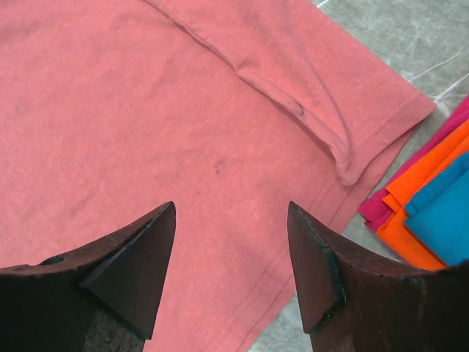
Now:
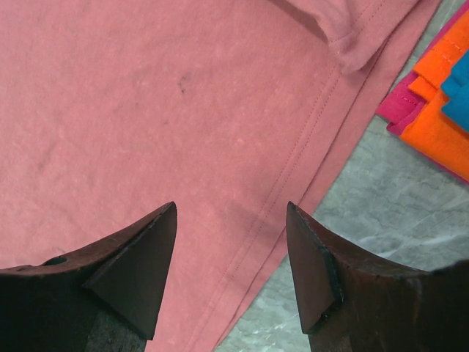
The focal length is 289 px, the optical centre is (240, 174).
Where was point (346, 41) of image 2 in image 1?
[347, 164]
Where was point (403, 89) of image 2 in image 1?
[378, 199]
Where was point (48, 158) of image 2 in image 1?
[83, 206]
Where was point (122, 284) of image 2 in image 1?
on the gripper
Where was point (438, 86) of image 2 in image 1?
[402, 204]
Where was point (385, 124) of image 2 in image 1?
[363, 220]
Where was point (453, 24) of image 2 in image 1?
[411, 165]
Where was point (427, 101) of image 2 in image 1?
[394, 212]
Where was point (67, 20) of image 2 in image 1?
[133, 101]
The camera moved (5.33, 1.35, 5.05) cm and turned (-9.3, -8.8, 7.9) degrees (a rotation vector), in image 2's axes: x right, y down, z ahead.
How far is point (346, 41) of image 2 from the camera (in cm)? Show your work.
Same point in image 1: (347, 164)
Lens distortion: small
With the camera's turn undone = (347, 164) rotated by (9.3, 8.8, -7.9) degrees = (398, 94)
Disparity in y = 94 - 41 = 53 px
Pixels from centre = 94 - 174 = -80 px
Depth = (focal length * move down - pixels from centre * move ahead) / disparity = (289 * 1.35 - (-80) * 5.05) / 53 = (390.15 - (-404)) / 53 = 794.15 / 53 = 15.0 cm
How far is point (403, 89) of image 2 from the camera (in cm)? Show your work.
Same point in image 1: (378, 199)
Lens distortion: small
With the camera's turn undone = (378, 199) rotated by (9.3, 8.8, -7.9) degrees = (437, 128)
Disparity in y = 128 - 89 = 39 px
Pixels from centre = 128 - 174 = -46 px
Depth = (focal length * move down - pixels from centre * move ahead) / disparity = (289 * 1.35 - (-46) * 5.05) / 39 = (390.15 - (-232.3)) / 39 = 622.45 / 39 = 16.0 cm
